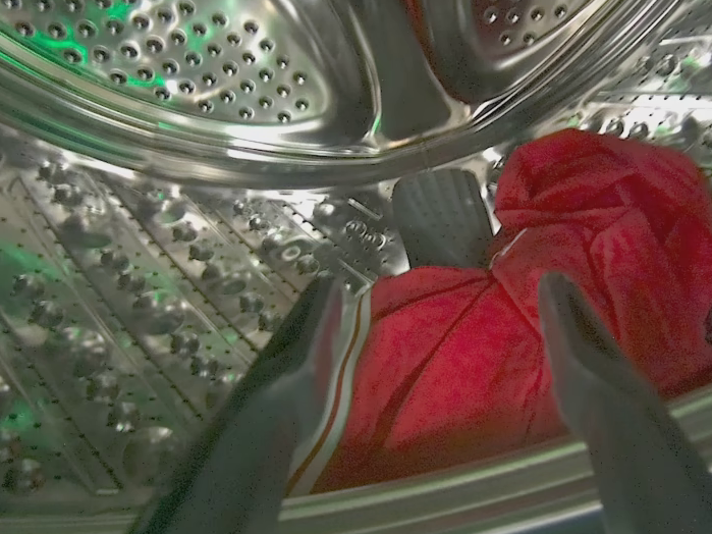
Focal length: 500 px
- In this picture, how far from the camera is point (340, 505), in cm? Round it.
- 16 centimetres
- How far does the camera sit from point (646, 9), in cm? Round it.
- 32 centimetres
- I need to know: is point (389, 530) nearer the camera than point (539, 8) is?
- Yes
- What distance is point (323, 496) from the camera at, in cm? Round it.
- 17 centimetres
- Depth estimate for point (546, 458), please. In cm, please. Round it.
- 16 centimetres
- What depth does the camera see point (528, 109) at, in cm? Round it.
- 37 centimetres
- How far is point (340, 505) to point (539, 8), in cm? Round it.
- 34 centimetres
